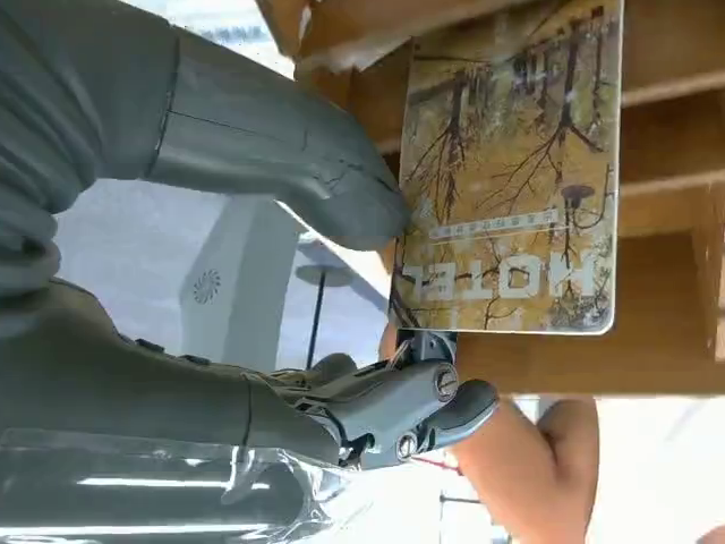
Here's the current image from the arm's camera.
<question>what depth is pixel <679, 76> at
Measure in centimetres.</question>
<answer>9.9</answer>
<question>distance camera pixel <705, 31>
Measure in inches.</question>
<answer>3.9</answer>
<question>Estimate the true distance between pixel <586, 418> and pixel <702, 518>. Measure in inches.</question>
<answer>6.9</answer>
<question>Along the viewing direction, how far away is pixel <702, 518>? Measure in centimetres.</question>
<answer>55.4</answer>
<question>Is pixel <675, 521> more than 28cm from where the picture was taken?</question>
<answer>Yep.</answer>
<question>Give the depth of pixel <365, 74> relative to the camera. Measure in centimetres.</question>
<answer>15.7</answer>
